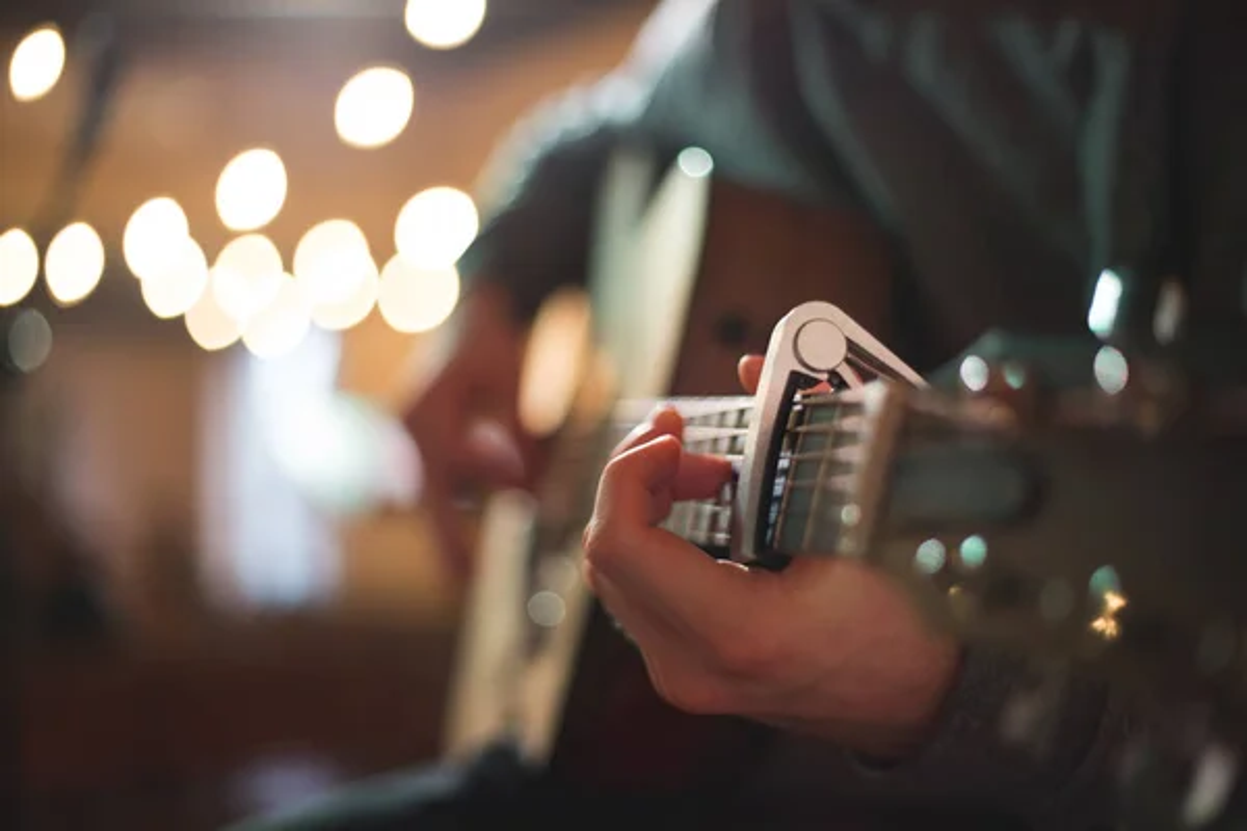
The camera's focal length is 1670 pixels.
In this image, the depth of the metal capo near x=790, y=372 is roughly 0.54 m.
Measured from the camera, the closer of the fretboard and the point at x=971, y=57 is the fretboard.
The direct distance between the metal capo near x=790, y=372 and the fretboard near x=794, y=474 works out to 0.03 m.
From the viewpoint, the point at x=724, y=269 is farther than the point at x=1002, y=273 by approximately 0.13 m.
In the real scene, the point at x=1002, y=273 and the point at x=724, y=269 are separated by 0.16 m, point to point.
